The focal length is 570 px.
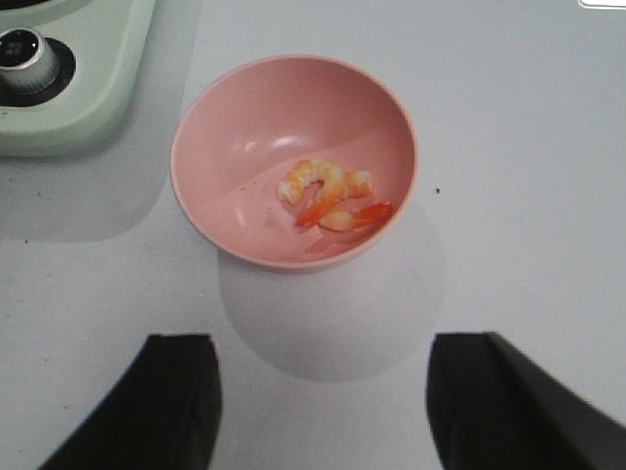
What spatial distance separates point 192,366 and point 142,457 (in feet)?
0.07

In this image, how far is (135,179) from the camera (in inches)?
14.71

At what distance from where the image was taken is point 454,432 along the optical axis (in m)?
0.09

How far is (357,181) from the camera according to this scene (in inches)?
13.55

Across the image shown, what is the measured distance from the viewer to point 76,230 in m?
0.36

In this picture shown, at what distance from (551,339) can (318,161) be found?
17.1 centimetres

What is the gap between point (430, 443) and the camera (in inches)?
12.01

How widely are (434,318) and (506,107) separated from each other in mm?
160

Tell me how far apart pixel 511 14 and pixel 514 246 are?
7.41 inches

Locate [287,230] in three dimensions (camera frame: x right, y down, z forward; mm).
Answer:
(-15, -3, 343)

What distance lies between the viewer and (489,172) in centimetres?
37.1

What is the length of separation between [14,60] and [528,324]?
32.2 cm

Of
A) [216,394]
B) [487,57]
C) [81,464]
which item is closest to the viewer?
[81,464]

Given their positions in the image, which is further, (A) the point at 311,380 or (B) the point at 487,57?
(B) the point at 487,57

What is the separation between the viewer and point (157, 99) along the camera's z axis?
1.306 feet

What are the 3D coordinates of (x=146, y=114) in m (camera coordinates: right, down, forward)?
(-0.115, -0.083, 0.393)

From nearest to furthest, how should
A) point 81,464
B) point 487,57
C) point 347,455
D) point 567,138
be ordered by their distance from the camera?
point 81,464 → point 347,455 → point 567,138 → point 487,57

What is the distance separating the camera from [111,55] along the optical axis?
1.114 feet

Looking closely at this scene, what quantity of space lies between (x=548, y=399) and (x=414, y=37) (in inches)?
14.85

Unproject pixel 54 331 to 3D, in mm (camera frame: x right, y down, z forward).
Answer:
(-149, 55, 333)

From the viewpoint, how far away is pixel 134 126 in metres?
0.39

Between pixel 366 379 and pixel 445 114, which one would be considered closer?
pixel 366 379
